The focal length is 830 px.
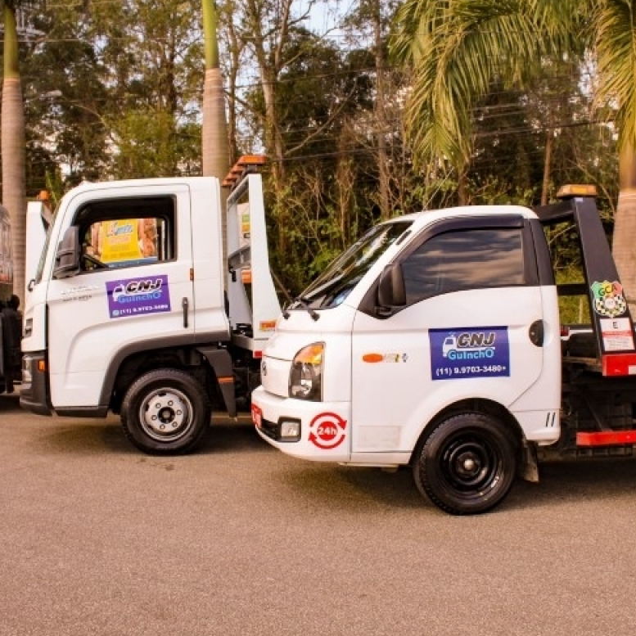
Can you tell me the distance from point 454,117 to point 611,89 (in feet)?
6.15

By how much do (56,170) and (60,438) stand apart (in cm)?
2552

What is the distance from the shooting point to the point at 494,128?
90.5 feet

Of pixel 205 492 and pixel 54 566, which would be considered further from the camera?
pixel 205 492

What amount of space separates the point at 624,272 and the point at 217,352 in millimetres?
5215

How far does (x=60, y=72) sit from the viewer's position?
31537 millimetres

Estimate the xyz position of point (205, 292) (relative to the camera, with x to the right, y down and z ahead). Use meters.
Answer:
(-1.06, -0.24, 7.85)

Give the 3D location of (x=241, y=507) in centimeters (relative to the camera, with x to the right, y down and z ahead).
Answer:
(-56, 138, 605)

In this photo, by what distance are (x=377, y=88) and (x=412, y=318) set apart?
20568 mm

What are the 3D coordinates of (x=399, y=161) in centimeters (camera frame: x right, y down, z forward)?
(234, -452, 2407)

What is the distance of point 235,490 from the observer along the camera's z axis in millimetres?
6562

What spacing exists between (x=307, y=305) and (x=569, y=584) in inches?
108

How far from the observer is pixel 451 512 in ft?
19.1

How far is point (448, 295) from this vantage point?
5762 mm

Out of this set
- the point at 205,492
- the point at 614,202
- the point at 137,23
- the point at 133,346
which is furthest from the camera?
the point at 137,23

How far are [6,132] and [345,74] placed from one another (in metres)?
12.7

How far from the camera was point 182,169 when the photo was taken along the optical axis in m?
26.3

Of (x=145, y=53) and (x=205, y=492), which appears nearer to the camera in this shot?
(x=205, y=492)

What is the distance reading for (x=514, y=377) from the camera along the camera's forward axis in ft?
19.0

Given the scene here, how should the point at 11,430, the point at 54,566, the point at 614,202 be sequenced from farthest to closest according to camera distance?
the point at 614,202 > the point at 11,430 > the point at 54,566

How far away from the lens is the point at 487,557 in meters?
4.96

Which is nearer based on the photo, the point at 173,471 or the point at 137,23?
the point at 173,471

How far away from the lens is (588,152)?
87.4 feet
